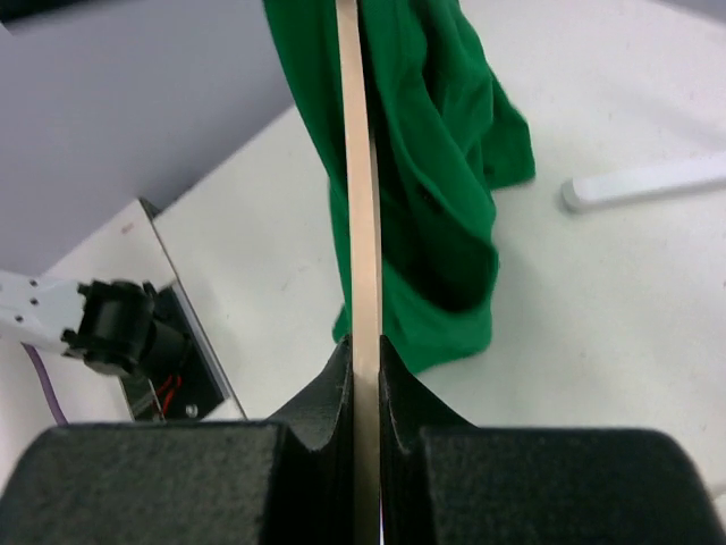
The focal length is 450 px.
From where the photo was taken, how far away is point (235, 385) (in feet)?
1.696

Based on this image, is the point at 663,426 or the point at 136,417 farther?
the point at 136,417

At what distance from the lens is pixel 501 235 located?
19.13 inches

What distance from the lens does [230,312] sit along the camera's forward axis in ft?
1.850

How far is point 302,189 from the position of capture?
61.2 centimetres

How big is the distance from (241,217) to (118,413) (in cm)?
29.7

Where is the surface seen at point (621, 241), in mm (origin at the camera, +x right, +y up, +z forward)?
(248, 38, 441)

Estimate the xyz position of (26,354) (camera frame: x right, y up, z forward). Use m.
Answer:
(-0.504, -0.110, 0.643)

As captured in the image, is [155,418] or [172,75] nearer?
[155,418]

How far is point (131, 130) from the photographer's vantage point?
2.061 ft

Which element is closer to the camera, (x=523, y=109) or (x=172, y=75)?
(x=523, y=109)

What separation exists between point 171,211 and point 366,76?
24.13 inches

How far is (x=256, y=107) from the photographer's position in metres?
0.713

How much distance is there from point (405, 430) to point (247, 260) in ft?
1.794

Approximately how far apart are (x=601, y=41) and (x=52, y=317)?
678 millimetres

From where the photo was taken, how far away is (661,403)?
37.3cm

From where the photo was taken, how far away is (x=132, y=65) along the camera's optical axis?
22.64 inches

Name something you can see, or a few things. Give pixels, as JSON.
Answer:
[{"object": "shirt", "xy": [447, 159]}]
